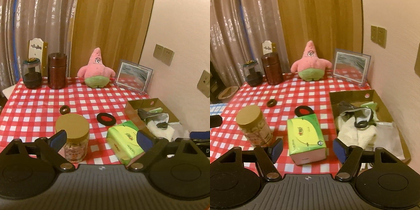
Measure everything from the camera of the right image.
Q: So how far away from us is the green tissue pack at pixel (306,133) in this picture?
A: 328 mm
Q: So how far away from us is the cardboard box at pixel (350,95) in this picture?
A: 512 mm
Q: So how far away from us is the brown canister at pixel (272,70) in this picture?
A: 680 mm
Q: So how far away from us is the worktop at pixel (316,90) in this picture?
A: 642 mm
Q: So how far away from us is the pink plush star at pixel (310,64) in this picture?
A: 648 mm
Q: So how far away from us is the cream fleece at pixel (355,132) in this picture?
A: 333 mm
